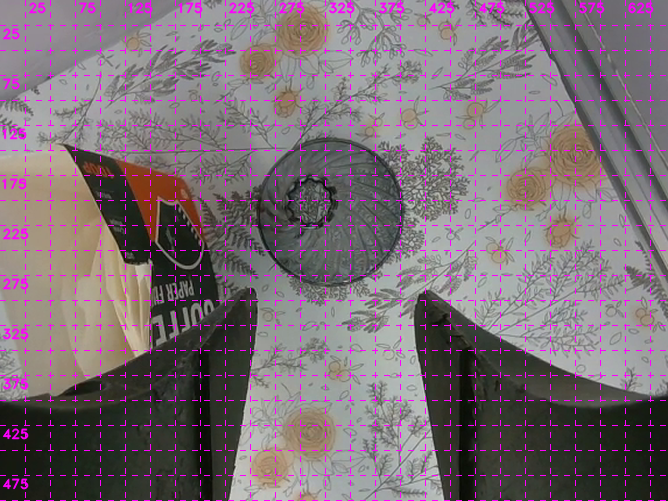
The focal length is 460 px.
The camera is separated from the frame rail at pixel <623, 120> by 31.6 cm.
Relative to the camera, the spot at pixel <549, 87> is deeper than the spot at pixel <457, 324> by 21.0 cm.
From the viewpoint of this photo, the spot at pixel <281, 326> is 34.6 cm away.
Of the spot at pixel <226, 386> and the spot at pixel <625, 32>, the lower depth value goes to the spot at pixel <226, 386>.
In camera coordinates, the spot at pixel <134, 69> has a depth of 36.1 cm.
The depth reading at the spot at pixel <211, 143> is 35.3 cm.
